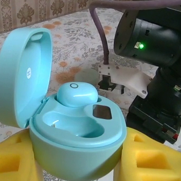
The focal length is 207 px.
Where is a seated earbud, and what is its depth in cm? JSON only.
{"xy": [75, 94], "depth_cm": 9.9}
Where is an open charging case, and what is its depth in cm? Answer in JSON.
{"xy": [77, 143], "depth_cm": 6.7}
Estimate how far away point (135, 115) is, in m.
0.285
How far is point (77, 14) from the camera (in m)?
0.792
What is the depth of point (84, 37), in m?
0.650
